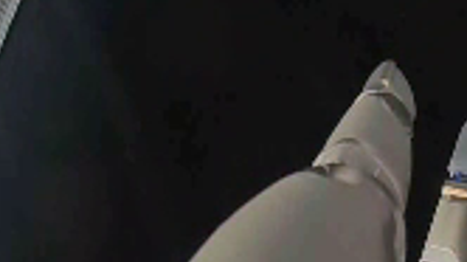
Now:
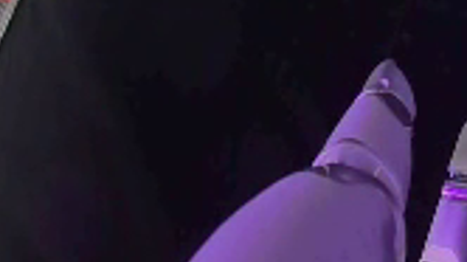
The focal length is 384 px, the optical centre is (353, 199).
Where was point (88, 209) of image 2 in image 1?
[101, 187]
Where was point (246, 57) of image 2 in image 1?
[257, 32]
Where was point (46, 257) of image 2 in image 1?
[59, 237]
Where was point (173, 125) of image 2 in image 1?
[185, 100]
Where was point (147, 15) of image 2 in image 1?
out of view
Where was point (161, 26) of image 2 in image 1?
[172, 4]
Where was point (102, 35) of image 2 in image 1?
[112, 15]
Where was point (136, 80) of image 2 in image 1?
[147, 58]
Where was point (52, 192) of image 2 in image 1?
[64, 173]
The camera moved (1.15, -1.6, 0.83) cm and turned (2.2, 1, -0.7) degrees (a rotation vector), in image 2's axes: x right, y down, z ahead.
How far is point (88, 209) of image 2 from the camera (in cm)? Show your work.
In image 1: (101, 187)
Lens distortion: too large to triangulate
Estimated depth ≈ 69.0 cm
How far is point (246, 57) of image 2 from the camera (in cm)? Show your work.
In image 1: (257, 32)
Lens distortion: too large to triangulate
Estimated depth ≈ 70.1 cm
